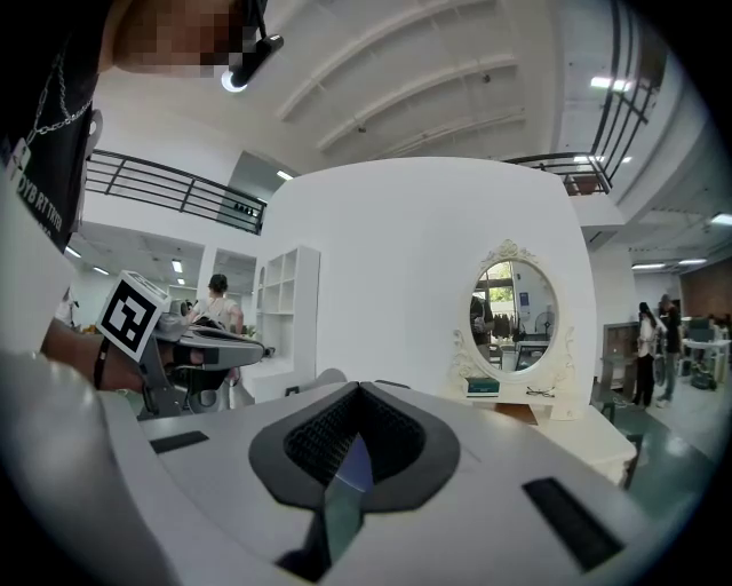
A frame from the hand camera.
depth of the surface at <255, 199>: 3.16 meters
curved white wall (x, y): <389, 264>
